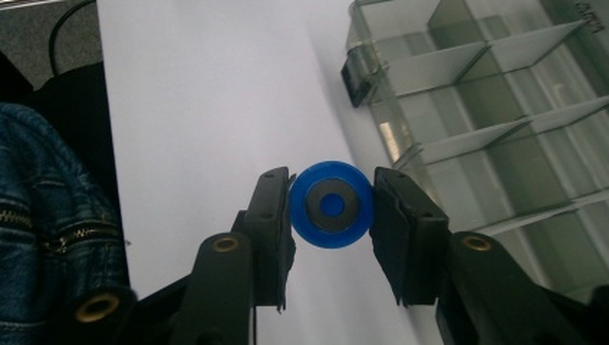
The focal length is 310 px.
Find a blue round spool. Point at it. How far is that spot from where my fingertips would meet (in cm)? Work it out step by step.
Where the fingertips would meet: at (328, 190), depth ≈ 11.2 cm
Blue round spool: at (326, 170), depth ≈ 8.8 cm
Ahead = object depth - fingertip depth = 8.8 - 11.2 = -2.4 cm
Right of the fingertips ≈ -0.2 cm
Down from the fingertips ≈ -0.7 cm
Distance = √(ahead² + right² + down²) = √((-2.4)² + (-0.2)² + (-0.7)²) = 2.5 cm
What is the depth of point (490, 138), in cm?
17.8
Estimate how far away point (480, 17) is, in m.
0.234
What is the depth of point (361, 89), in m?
0.181
